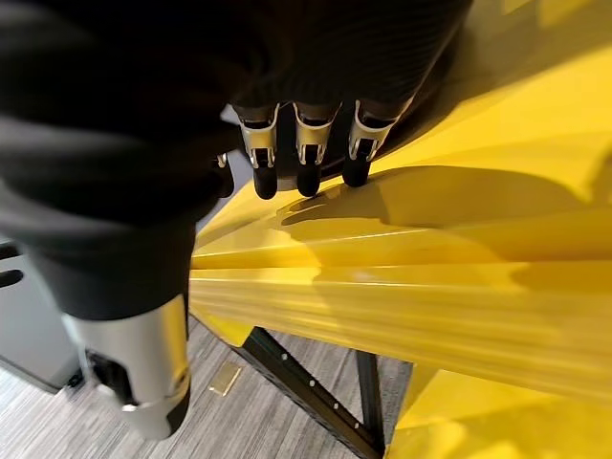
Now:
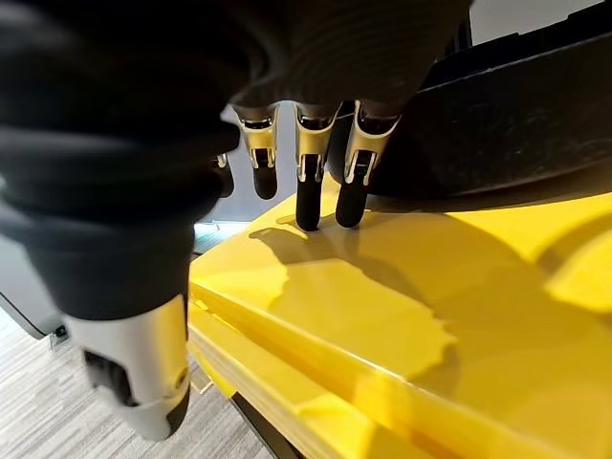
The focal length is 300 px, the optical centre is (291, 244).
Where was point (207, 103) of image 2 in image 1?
on the gripper
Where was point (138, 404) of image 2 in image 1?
on the gripper
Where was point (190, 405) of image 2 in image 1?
[217, 409]
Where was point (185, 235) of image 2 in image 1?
on the gripper
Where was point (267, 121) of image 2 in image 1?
on the gripper
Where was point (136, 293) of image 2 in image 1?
on the gripper
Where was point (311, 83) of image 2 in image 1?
on the gripper
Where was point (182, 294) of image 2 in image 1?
on the gripper
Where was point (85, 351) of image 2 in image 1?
on the gripper
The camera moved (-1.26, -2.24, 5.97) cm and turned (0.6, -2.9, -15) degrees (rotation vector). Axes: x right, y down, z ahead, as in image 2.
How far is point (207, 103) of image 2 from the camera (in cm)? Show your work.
Match in image 1: it moves with the camera, so can't triangulate
Estimated depth ≈ 5.5 cm
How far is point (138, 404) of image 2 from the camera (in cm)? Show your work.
Match in image 1: it moves with the camera, so can't triangulate
Estimated depth ≈ 7.1 cm
